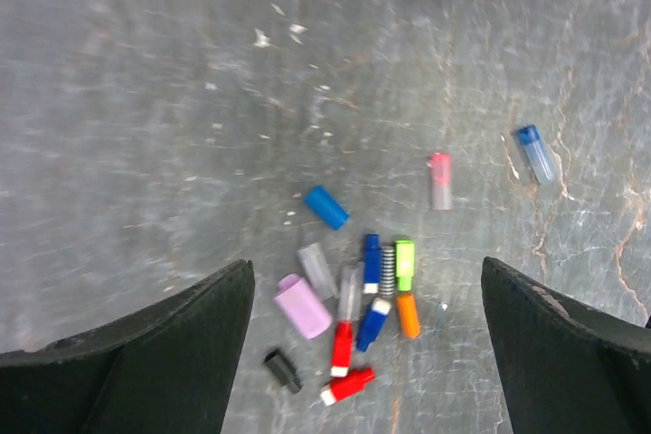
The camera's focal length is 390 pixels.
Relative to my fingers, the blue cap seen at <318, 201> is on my left.
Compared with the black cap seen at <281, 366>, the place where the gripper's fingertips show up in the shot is higher.
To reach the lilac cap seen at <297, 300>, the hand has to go left.
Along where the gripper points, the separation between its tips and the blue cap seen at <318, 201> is 10 cm.
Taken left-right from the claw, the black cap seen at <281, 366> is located 6 cm left.
